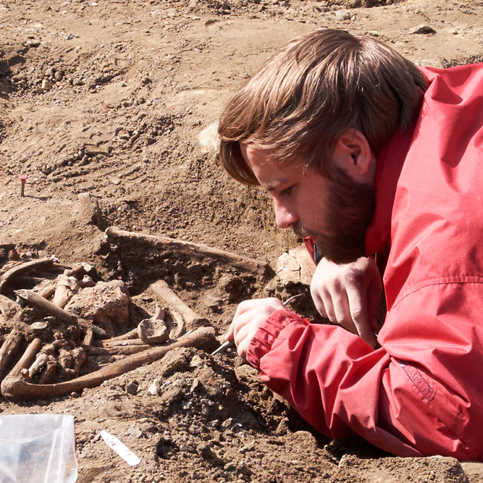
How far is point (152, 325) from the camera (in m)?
3.072
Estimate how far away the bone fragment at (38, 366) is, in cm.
282.8
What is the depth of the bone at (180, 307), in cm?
346.5
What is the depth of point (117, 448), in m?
2.113
